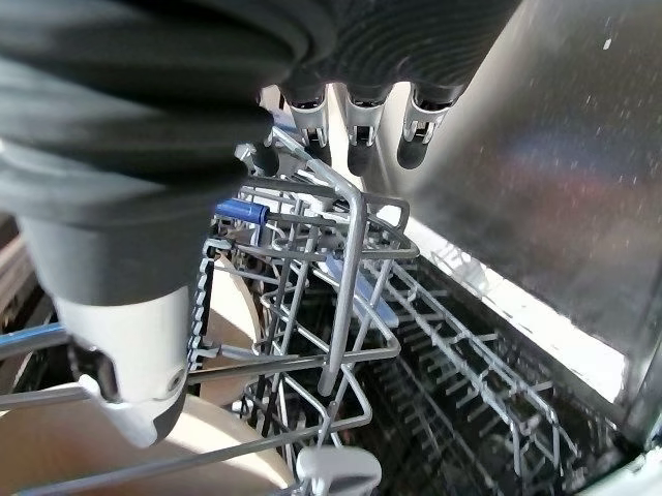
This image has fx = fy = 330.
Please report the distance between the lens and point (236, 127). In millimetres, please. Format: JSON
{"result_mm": 62}

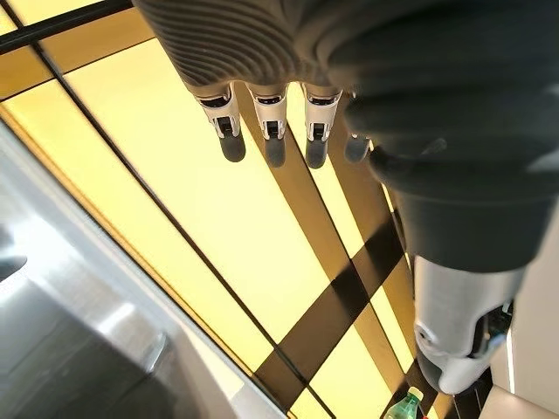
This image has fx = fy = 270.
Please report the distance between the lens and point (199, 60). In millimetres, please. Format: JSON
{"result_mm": 80}

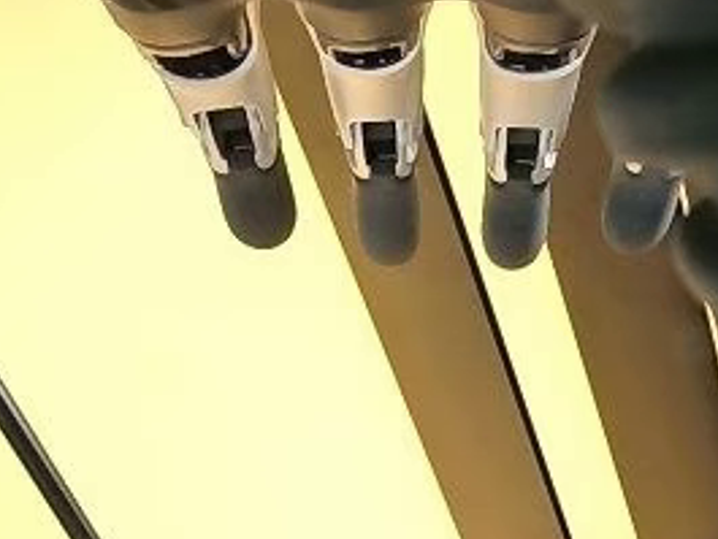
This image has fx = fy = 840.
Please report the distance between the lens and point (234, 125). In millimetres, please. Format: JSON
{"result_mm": 155}

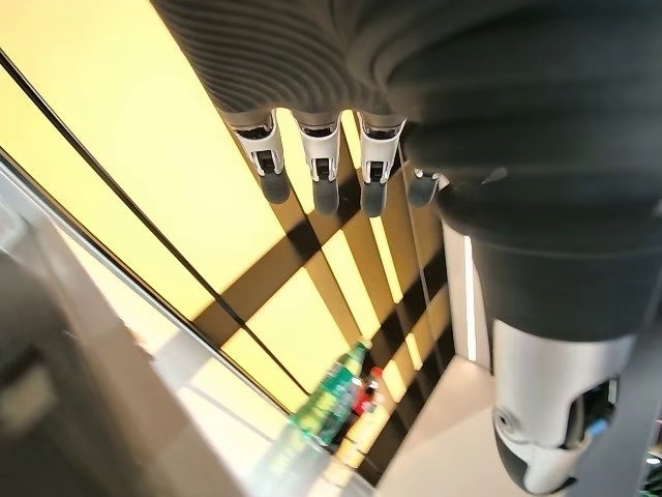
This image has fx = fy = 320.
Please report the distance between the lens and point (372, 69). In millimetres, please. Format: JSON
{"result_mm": 63}

